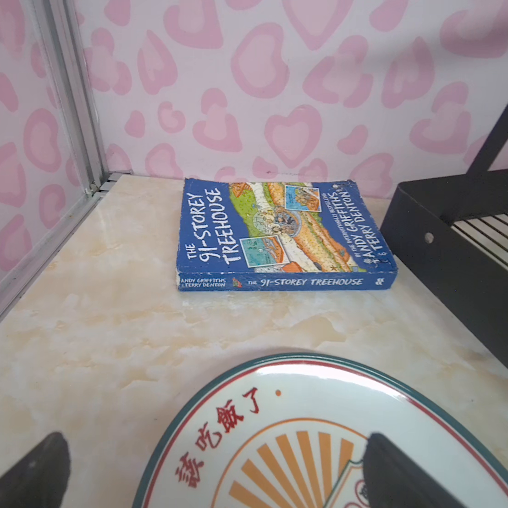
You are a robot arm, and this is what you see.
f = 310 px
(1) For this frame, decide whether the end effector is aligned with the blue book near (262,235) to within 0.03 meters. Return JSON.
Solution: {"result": false}
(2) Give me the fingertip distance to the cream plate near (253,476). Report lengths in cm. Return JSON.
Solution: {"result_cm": 10.1}
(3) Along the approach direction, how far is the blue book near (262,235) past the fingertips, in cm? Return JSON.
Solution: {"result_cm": 22.3}
